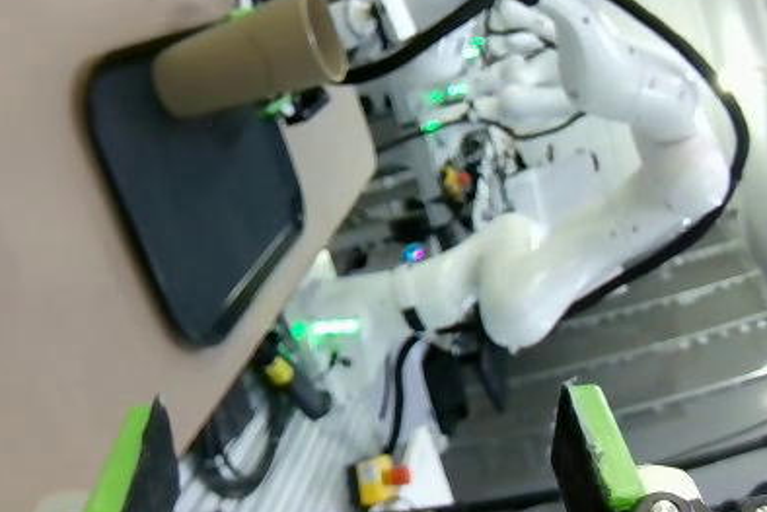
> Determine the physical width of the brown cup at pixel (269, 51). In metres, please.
0.073m or so.
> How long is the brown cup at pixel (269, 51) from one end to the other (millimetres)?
I make the brown cup at pixel (269, 51) about 170mm.
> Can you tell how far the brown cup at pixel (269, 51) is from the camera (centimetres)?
Around 57.3cm.
